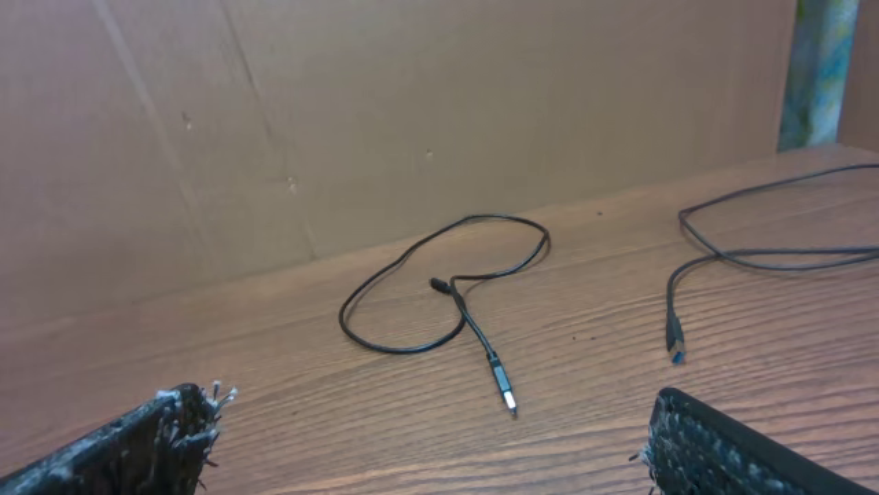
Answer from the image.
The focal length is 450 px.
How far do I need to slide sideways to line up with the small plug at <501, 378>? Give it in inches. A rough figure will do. Looks like 2in to the right.
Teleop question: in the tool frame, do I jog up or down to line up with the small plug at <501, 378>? It's down in the gripper's frame.
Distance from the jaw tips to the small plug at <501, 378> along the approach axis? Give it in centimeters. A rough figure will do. 19cm in the pointing direction.
